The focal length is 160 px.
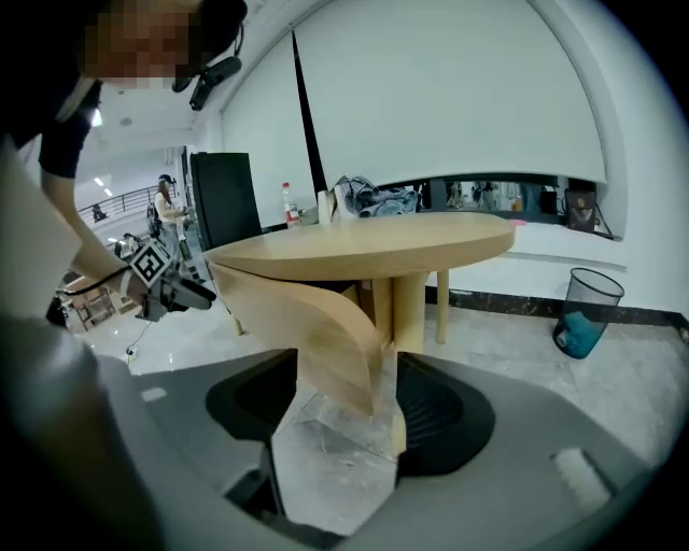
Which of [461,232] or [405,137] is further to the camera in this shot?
[405,137]

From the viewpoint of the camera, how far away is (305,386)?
0.44m

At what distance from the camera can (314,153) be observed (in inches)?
41.97

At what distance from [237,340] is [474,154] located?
4.790 feet

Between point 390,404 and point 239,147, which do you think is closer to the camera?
point 390,404

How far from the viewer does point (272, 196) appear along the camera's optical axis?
56.28 inches

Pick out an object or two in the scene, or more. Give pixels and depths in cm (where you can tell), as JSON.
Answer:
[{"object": "mesh waste bin", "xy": [587, 313]}, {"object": "black cabinet", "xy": [227, 199], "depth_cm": 82.1}]

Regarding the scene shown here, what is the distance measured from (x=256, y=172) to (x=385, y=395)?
2072 mm

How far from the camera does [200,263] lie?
1.73m

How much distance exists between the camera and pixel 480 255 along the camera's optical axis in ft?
0.26

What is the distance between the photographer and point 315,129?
983 mm

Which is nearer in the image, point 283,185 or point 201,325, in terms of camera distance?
point 283,185

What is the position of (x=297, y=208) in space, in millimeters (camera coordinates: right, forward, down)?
(-434, 1308, -546)

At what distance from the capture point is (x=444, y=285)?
42.3 centimetres

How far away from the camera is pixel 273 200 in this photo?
1.45 m

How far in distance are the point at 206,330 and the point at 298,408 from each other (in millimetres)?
820

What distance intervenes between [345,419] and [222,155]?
1.42m

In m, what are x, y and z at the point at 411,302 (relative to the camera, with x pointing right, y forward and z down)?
(0.061, 0.148, 0.030)
